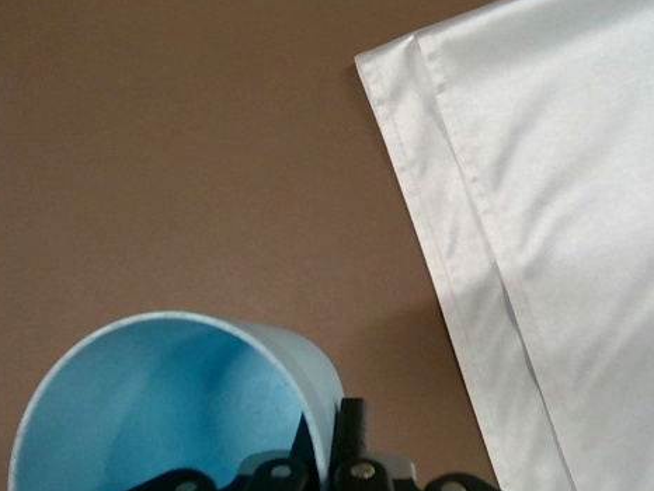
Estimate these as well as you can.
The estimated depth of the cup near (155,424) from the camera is 18 centimetres.
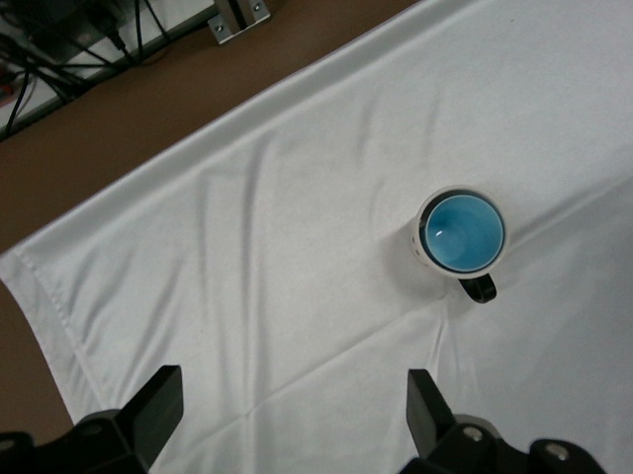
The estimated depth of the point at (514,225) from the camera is 46 centimetres.
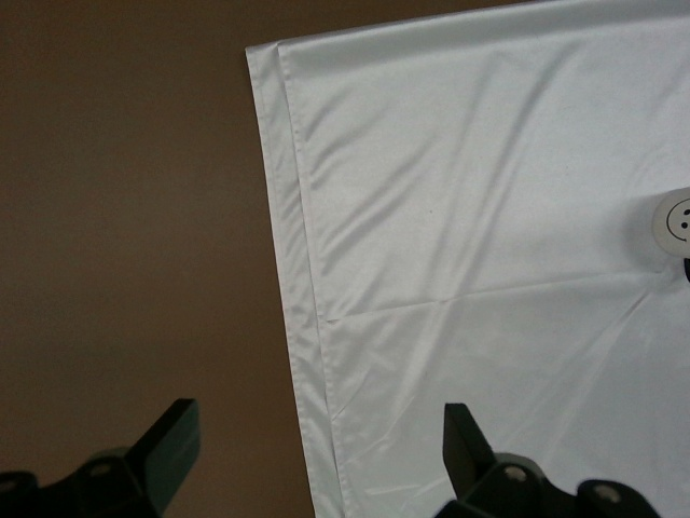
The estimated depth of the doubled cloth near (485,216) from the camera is 53 centimetres.
